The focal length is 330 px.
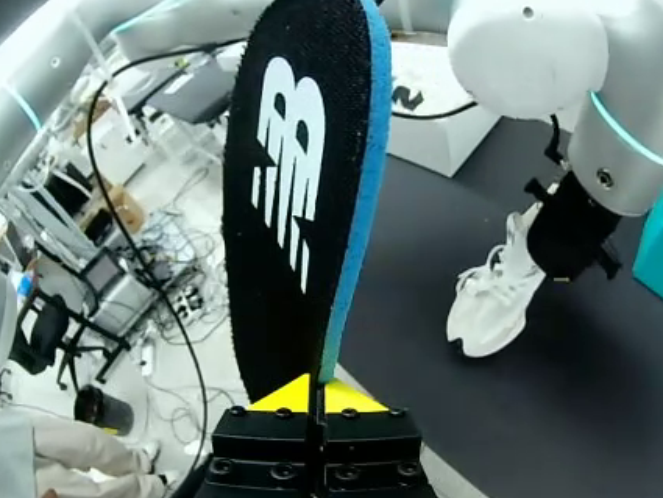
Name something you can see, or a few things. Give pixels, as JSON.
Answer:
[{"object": "black foam insole", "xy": [286, 172]}]

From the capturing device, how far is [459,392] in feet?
1.332

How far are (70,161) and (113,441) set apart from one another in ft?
12.653

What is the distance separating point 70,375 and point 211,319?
124.3 cm

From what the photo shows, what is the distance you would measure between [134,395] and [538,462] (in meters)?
1.929

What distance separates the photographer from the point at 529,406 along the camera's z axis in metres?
0.355

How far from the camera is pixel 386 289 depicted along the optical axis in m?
0.540

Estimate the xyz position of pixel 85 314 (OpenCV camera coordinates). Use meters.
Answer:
(-1.463, 0.380, 1.541)

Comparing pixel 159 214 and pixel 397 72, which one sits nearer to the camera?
pixel 397 72

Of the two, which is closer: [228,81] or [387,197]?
[387,197]

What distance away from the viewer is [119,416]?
132.6 centimetres

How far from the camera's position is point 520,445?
330 mm

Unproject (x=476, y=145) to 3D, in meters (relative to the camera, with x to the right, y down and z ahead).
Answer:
(0.316, -0.225, 0.648)

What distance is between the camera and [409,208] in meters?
0.622

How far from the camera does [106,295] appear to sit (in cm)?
156.3

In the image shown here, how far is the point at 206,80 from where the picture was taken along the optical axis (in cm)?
167.8

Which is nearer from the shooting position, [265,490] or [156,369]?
[265,490]

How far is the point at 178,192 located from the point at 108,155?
1.277 m
